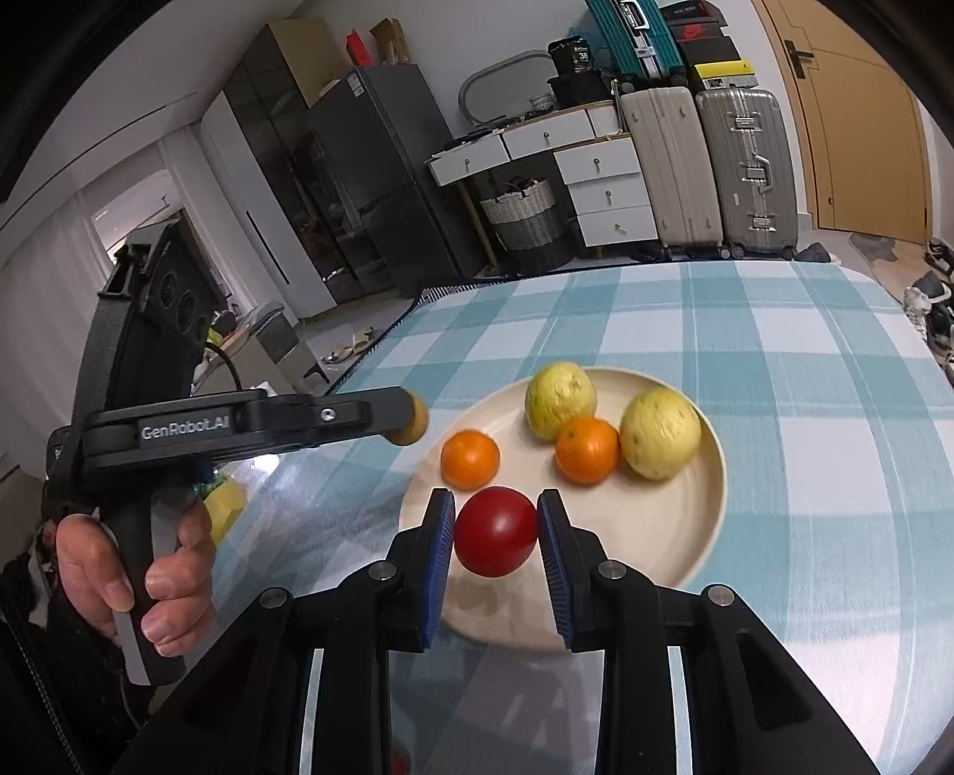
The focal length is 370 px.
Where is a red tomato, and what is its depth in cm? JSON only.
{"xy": [496, 531], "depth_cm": 11.8}
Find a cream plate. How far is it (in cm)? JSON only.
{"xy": [704, 519], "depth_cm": 16.4}
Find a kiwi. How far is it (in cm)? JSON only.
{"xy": [412, 425], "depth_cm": 15.7}
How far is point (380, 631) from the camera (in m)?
0.061
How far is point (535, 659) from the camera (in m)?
0.157
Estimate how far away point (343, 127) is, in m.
1.471
